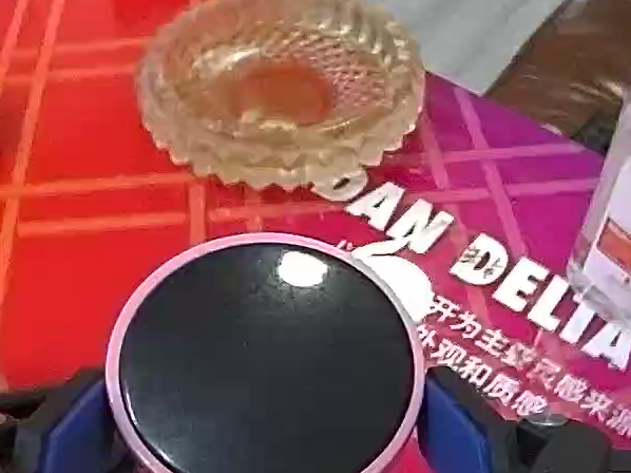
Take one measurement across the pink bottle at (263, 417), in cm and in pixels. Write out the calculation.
Actual size: about 5.0 cm
Opposite edges: (113, 417), (417, 417)
Apparent size = 417 - 113 = 304 px
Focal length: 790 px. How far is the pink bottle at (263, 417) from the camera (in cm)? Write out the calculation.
Distance from the camera = focal length * actual size / apparent size = 790 * 5.0 / 304 = 13.0 cm
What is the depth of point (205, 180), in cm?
51.1
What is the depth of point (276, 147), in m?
0.47
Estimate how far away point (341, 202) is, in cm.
49.3
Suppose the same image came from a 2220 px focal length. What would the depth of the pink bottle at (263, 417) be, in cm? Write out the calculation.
Distance from the camera = focal length * actual size / apparent size = 2220 * 5.0 / 304 = 36.5 cm
